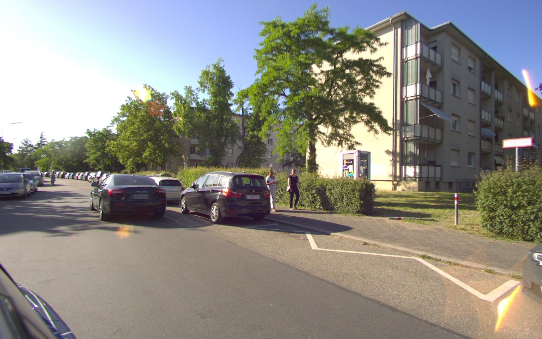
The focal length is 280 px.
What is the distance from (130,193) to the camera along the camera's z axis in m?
7.52

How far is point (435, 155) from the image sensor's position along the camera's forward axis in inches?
831

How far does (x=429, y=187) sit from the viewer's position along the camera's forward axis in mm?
19451

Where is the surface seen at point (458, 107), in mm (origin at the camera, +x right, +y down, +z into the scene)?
(15002, -4626, 22063)

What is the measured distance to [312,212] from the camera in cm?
1111

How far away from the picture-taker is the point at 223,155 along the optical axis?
148ft

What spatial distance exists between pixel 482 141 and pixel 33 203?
3275 cm

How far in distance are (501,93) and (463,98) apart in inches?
417

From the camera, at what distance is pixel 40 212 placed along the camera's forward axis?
435 inches

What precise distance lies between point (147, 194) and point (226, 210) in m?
2.20

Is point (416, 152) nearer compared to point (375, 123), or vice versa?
point (375, 123)

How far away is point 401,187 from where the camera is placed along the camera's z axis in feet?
63.0

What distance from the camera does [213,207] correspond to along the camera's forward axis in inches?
345

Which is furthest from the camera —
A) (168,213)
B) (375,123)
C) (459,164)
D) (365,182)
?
(459,164)

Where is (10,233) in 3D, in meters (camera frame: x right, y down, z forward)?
(-6.44, 1.58, 7.08)

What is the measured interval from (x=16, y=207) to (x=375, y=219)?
15.2 metres

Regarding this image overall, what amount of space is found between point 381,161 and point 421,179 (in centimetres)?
287

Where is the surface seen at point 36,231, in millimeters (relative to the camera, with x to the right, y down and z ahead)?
(-5905, 1576, 7231)

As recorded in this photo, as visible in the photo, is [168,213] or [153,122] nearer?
[168,213]

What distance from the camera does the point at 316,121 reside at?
48.3ft

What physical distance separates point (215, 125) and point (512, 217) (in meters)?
39.2

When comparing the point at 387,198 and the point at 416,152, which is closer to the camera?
the point at 387,198

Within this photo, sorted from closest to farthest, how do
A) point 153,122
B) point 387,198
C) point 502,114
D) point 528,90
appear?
point 387,198 → point 502,114 → point 528,90 → point 153,122
